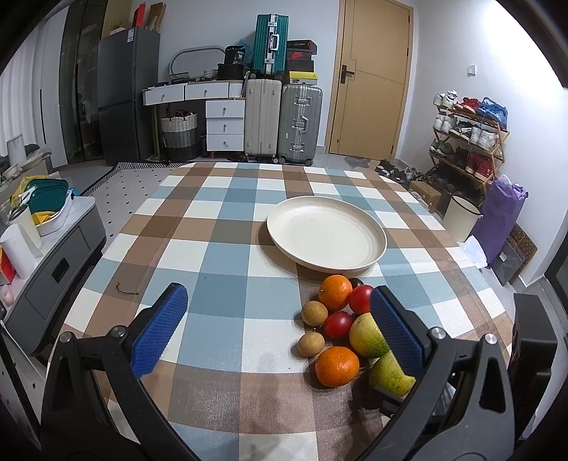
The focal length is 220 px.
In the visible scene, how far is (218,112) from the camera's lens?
208.5 cm

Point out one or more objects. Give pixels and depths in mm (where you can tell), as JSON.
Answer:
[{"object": "grey side cabinet", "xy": [53, 262]}, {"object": "small cord", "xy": [126, 293]}, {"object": "empty cream plate", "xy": [327, 233], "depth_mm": 429}, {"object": "guavas", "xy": [367, 335], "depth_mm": 204}, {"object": "shoe rack", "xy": [468, 141]}]

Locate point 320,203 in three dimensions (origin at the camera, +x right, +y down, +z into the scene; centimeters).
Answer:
(10.0, -4.4, 50.4)

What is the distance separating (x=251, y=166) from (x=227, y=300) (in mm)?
527

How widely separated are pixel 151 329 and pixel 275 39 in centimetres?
268.0

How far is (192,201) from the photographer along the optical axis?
0.509 metres

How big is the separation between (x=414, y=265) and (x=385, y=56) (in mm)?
3175

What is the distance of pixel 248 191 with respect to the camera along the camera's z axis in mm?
570

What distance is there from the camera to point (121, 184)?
1787 millimetres

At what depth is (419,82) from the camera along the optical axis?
2186 mm

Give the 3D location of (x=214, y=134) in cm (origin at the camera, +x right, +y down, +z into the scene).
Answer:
(-70.2, -98.0, 222.6)

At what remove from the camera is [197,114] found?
218.4 cm

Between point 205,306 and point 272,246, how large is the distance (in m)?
0.168

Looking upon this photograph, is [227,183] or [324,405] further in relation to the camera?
[227,183]

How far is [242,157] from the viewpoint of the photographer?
95.85 inches

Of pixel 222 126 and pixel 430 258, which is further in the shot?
pixel 222 126

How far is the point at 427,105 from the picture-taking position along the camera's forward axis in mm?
2112

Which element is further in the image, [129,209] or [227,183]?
[129,209]
